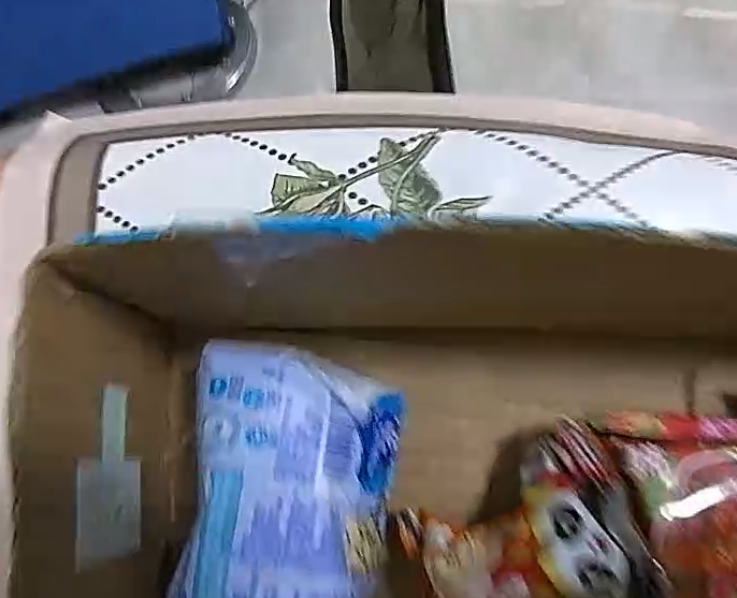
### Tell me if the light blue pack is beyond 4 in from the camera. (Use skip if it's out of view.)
yes

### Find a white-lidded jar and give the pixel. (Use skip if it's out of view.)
skip

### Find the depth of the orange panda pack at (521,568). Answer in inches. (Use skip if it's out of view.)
7.6 in

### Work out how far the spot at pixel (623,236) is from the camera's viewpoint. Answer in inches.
5.5 in

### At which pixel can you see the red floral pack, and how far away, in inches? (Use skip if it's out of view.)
(714,536), 7.3 in

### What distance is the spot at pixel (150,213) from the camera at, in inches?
10.4 in

